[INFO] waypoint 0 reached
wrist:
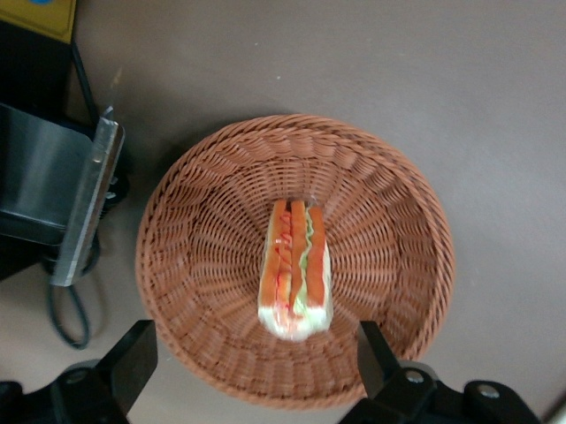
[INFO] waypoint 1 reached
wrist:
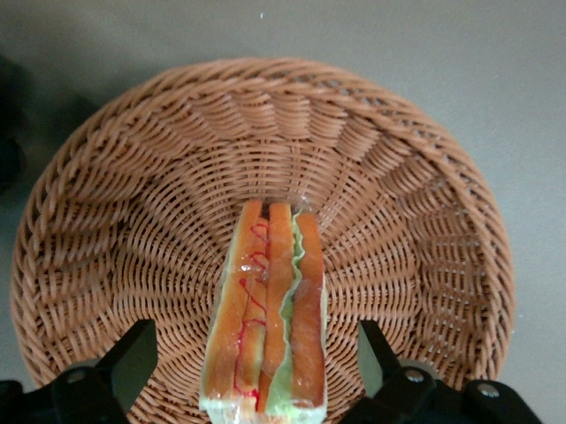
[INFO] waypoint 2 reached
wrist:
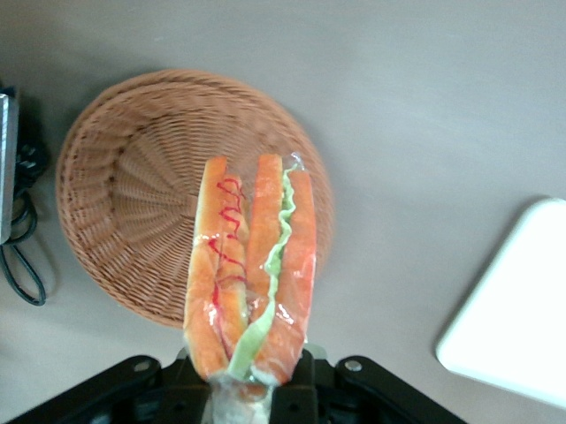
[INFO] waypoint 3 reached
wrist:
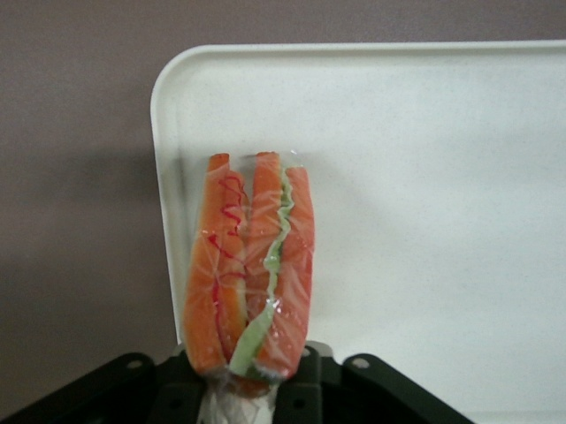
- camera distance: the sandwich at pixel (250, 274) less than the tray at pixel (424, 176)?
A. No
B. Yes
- B. Yes
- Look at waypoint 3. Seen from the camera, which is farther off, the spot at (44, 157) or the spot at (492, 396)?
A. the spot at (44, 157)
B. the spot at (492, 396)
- B. the spot at (492, 396)
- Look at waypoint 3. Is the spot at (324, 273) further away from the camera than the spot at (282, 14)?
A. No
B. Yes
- B. Yes
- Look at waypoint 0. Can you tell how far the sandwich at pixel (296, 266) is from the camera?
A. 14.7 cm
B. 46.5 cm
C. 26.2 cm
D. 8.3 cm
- C. 26.2 cm
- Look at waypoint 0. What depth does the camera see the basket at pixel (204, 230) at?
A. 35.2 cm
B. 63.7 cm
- A. 35.2 cm
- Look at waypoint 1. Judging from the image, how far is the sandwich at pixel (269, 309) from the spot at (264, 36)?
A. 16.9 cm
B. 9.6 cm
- A. 16.9 cm
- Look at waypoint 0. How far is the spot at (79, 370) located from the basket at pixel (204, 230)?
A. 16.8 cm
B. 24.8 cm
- B. 24.8 cm
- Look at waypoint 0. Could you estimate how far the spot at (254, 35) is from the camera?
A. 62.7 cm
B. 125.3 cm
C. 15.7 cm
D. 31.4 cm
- D. 31.4 cm
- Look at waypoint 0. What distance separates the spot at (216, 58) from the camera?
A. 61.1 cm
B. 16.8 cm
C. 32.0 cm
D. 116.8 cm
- C. 32.0 cm
